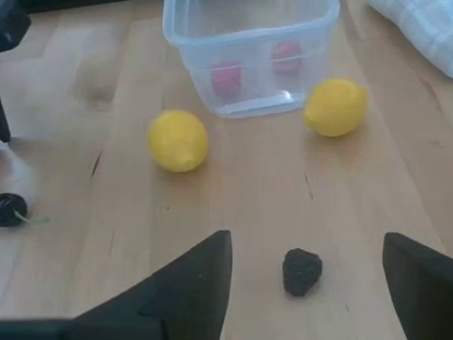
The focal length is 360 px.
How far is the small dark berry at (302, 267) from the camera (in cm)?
20.3
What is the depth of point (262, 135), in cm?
29.3
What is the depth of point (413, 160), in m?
0.264
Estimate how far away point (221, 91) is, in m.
0.276
